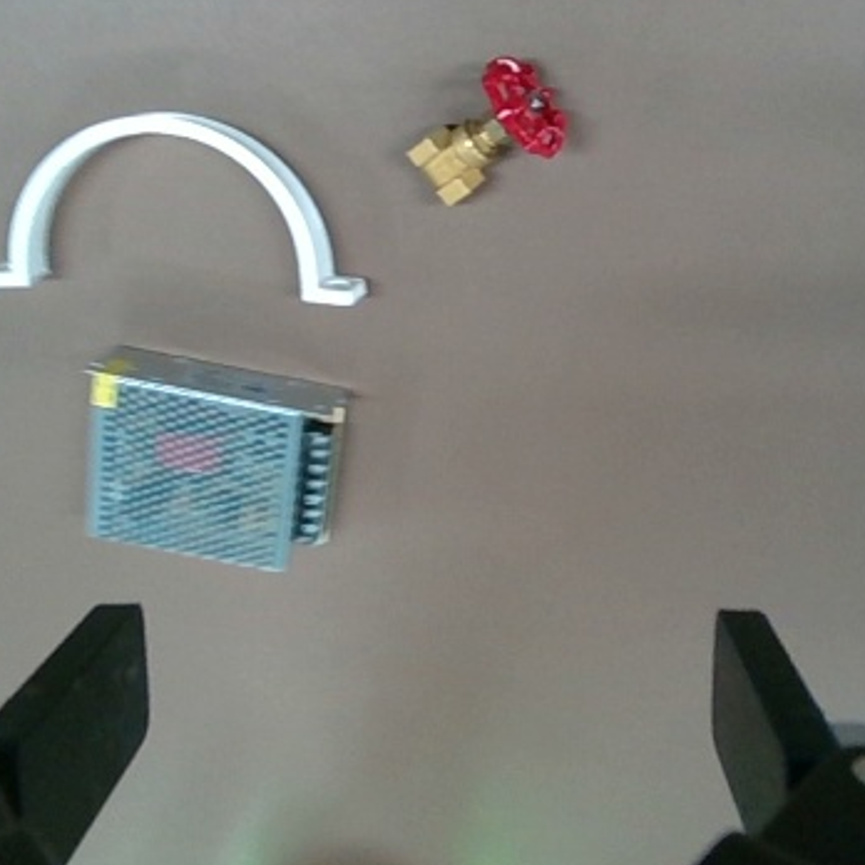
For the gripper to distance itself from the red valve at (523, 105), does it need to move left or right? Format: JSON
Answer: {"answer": "left"}
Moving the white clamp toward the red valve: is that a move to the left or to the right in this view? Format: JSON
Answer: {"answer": "right"}
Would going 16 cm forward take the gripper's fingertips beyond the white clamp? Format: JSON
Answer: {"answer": false}
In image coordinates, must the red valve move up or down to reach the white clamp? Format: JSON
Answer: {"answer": "down"}
